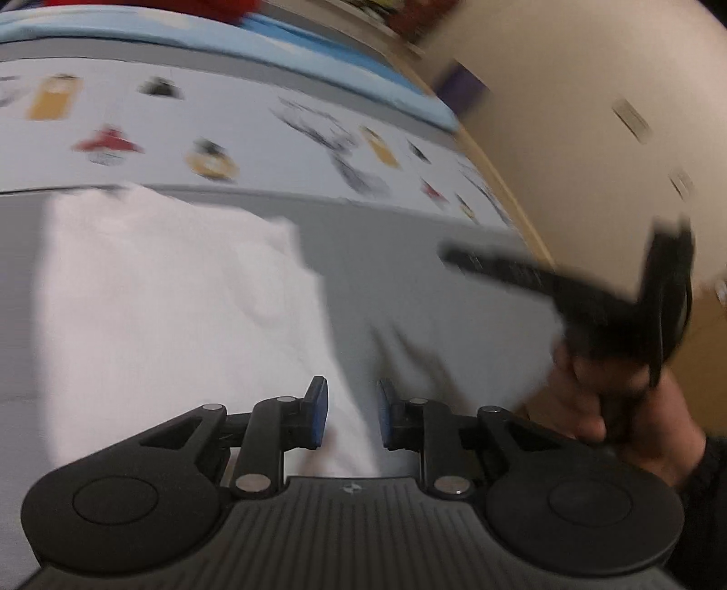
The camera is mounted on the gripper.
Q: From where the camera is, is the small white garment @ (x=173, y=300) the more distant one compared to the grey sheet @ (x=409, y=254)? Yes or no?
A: No
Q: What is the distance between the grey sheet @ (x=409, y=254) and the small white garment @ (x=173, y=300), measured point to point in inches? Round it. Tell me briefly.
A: Just about 14 in.
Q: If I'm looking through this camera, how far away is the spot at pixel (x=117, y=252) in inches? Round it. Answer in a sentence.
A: That's 9 in.
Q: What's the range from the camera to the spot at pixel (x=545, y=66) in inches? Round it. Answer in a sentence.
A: The spot at pixel (x=545, y=66) sits about 41 in away.
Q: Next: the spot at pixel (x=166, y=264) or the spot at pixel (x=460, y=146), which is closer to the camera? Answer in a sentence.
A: It's the spot at pixel (x=166, y=264).
